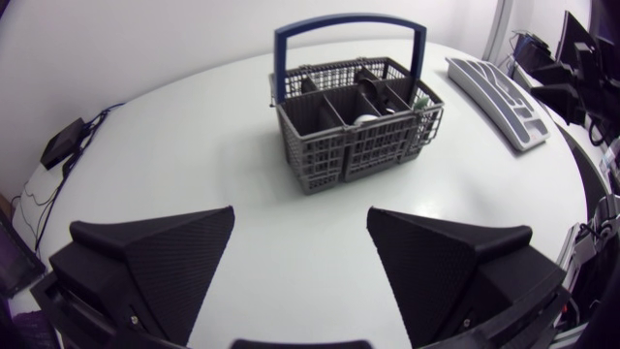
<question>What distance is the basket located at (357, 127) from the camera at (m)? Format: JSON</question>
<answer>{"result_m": 0.234}</answer>
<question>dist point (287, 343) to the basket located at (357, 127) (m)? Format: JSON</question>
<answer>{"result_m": 0.262}</answer>
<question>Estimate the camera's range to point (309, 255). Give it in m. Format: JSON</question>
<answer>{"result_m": 0.256}</answer>
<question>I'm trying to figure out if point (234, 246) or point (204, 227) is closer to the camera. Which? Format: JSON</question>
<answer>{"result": "point (204, 227)"}</answer>
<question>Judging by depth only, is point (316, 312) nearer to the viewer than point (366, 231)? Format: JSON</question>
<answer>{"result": true}</answer>
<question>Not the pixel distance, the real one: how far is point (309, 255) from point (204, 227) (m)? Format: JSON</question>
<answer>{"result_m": 0.206}</answer>
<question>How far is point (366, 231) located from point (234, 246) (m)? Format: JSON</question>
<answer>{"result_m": 0.176}</answer>
